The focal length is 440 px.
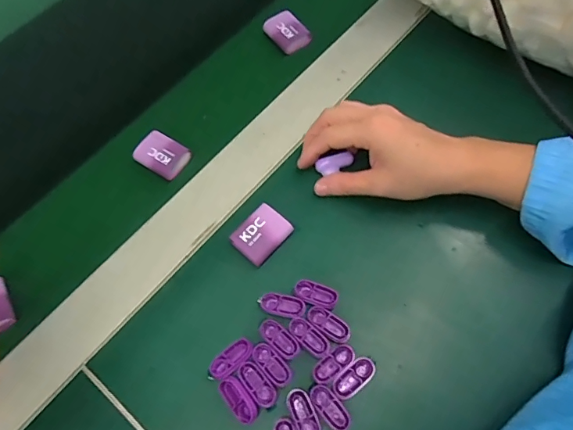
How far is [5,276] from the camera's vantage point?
0.368 m

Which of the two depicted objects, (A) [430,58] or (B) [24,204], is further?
(B) [24,204]

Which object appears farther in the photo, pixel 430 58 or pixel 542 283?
pixel 430 58

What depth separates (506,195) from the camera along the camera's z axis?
335mm

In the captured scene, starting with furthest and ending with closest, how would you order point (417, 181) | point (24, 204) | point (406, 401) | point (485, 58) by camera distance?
point (24, 204)
point (485, 58)
point (417, 181)
point (406, 401)

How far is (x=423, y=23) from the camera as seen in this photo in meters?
0.430

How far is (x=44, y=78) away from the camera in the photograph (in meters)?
0.628

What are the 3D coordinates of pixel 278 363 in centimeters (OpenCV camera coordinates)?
(-0.6, 10.7, 31.8)

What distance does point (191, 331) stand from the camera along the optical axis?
335mm

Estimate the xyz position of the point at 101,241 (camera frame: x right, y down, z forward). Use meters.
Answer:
(-0.167, 0.024, 0.399)

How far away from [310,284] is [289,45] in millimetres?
257

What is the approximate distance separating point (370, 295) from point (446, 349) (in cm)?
6.7

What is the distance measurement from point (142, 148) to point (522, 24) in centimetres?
34.1

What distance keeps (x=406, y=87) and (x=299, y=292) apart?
246 mm

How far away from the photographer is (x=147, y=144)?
0.402 metres

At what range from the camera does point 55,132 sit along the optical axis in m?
0.653

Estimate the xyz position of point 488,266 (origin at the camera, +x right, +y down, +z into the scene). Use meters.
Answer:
(0.161, 0.041, 0.350)

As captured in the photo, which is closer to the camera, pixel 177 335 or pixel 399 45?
pixel 177 335

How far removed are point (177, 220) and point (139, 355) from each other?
0.368 ft

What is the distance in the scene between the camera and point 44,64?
2.038 feet

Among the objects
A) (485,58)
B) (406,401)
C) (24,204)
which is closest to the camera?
(406,401)

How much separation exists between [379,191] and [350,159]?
44 mm

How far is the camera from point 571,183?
1.022 feet
